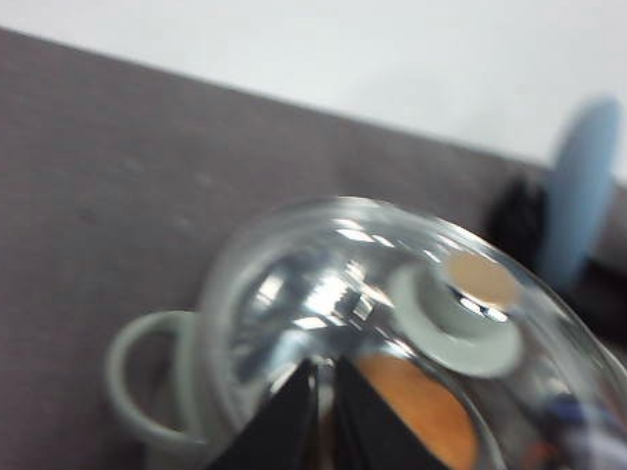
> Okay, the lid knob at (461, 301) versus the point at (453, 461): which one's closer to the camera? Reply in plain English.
In the depth comparison of the lid knob at (461, 301) and the point at (453, 461), the closer one is the lid knob at (461, 301).
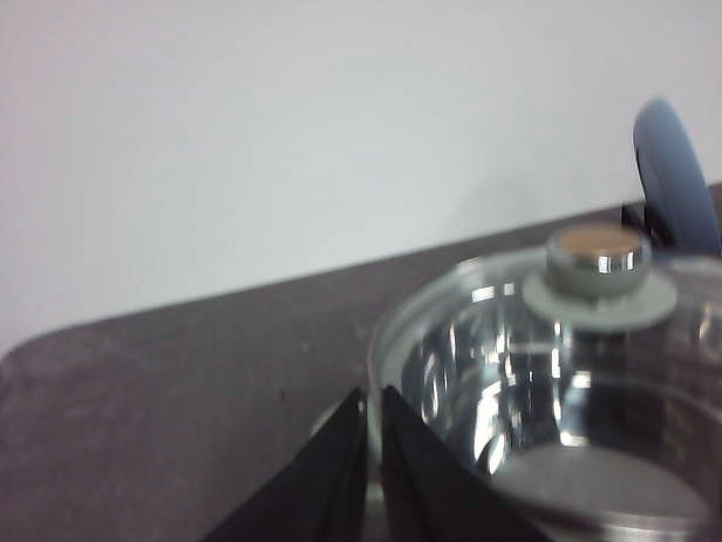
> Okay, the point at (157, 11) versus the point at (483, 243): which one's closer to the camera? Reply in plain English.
In the depth comparison of the point at (157, 11) and the point at (483, 243), the closer one is the point at (157, 11).
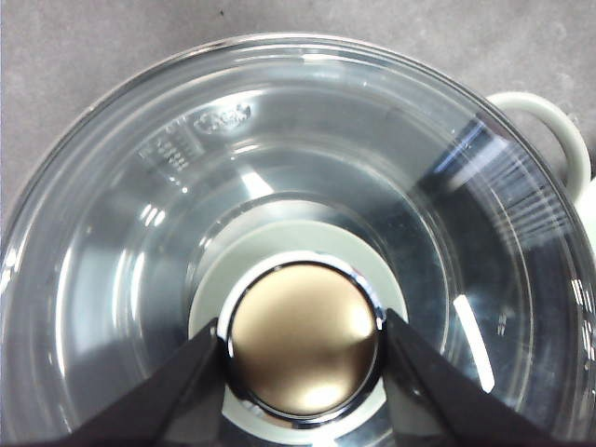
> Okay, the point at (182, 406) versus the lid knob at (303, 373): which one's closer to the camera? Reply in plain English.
In the depth comparison of the point at (182, 406) and the lid knob at (303, 373), the closer one is the point at (182, 406).
